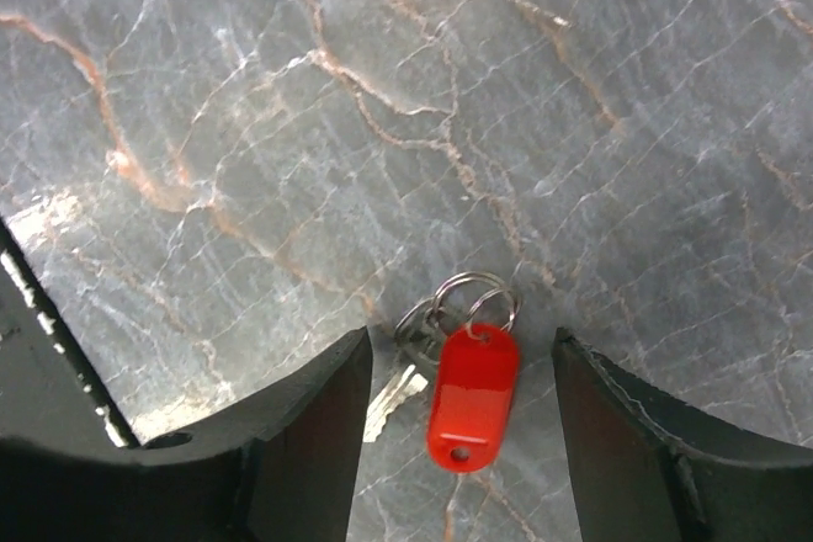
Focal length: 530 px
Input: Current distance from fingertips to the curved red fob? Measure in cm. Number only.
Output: 0.8
